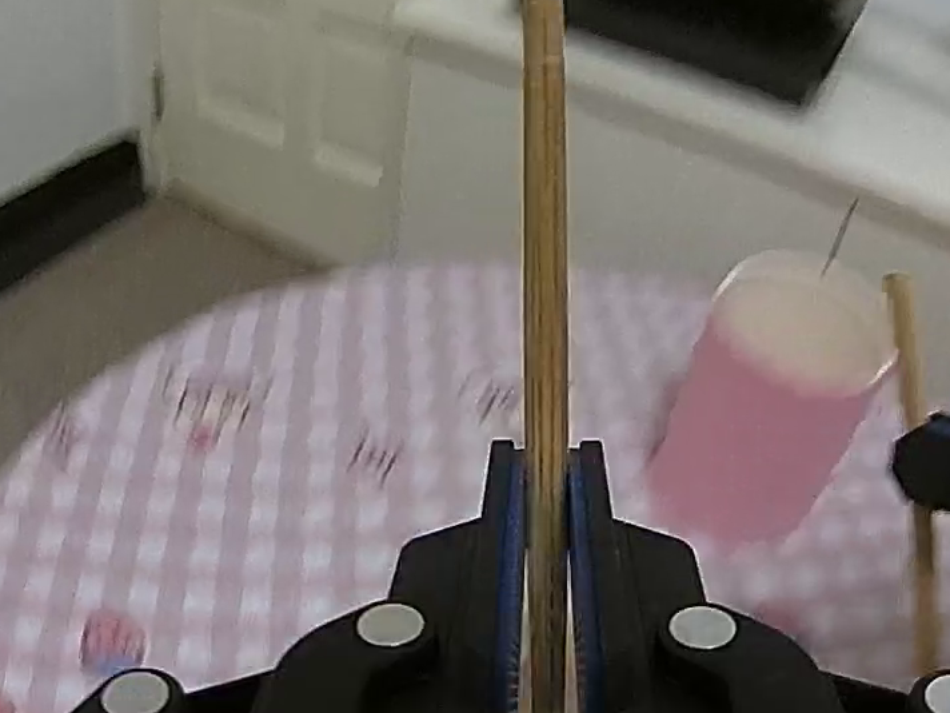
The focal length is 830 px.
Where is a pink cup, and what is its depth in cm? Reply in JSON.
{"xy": [789, 435], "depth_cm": 31.0}
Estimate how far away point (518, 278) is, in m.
0.495
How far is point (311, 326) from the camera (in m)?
0.431
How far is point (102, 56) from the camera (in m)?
1.531
